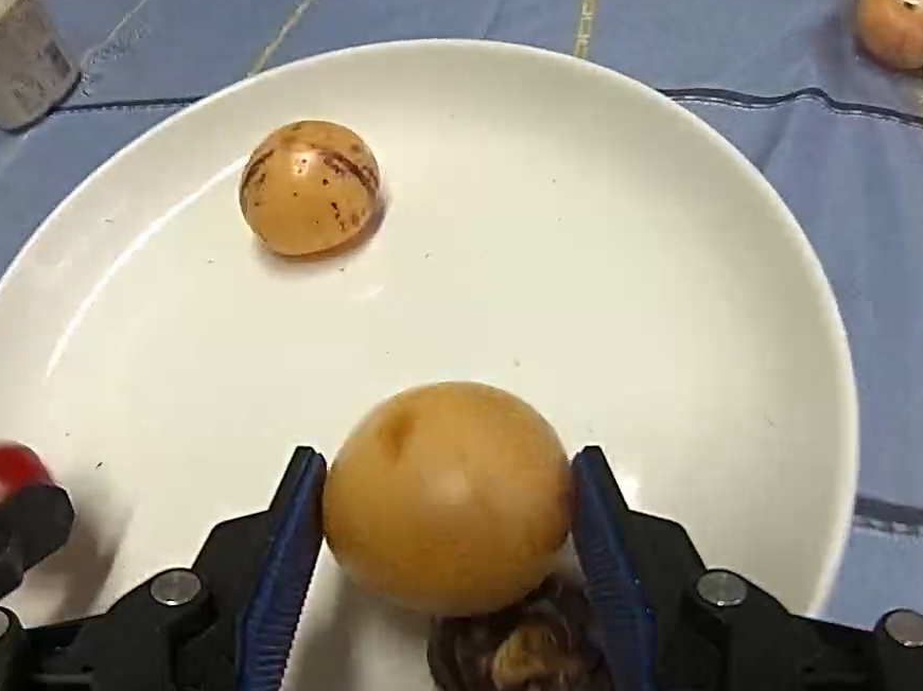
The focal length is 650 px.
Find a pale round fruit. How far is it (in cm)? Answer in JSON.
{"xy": [451, 483], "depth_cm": 10.0}
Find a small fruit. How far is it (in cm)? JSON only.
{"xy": [899, 33], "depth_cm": 21.0}
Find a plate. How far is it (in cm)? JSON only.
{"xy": [574, 249], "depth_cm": 19.3}
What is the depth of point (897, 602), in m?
0.122
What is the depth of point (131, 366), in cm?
20.1
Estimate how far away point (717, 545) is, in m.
0.131
